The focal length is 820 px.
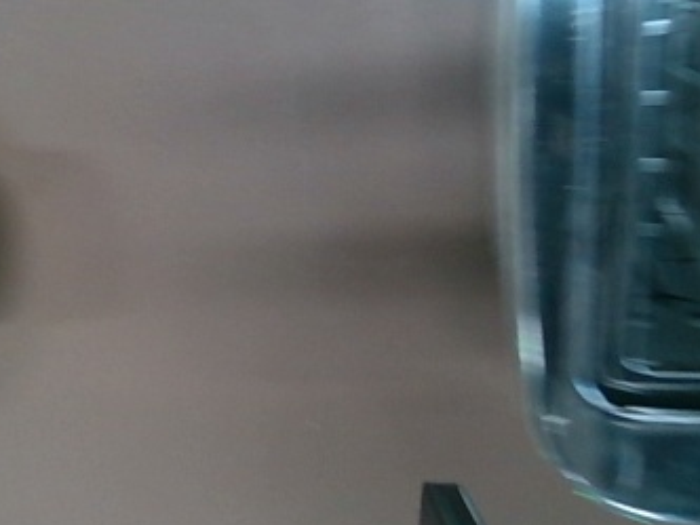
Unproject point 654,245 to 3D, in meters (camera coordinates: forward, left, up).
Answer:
(0.246, -0.086, 0.005)

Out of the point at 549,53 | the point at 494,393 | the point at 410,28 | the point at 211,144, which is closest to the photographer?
the point at 549,53

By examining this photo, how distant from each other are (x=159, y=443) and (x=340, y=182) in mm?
202

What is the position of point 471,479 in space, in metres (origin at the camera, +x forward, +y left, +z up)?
(0.479, -0.066, -0.121)

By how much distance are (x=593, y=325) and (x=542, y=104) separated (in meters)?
0.067

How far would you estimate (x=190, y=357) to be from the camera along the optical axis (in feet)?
1.554

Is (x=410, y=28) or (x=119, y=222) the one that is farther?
(x=119, y=222)

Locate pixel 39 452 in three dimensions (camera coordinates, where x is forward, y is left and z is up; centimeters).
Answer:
(51.2, 20.0, -12.3)

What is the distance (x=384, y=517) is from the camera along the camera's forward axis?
0.495 m

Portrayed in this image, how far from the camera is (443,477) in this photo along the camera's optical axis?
481 mm

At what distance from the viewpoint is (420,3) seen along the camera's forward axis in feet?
1.280

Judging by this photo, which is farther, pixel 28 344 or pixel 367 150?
pixel 28 344

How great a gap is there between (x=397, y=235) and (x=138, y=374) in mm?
179

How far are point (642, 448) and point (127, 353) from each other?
12.23 inches

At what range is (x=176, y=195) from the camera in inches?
17.30

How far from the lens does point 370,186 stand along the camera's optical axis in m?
0.425

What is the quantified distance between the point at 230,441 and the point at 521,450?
0.165 metres

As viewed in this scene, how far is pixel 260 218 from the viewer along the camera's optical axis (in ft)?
1.438

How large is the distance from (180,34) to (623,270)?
0.260 meters

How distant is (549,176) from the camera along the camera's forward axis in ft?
0.774

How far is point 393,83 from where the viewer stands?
405 millimetres

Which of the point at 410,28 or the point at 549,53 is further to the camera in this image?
the point at 410,28

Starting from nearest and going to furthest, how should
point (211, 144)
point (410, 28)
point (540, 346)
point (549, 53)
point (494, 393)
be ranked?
point (549, 53) < point (540, 346) < point (410, 28) < point (211, 144) < point (494, 393)
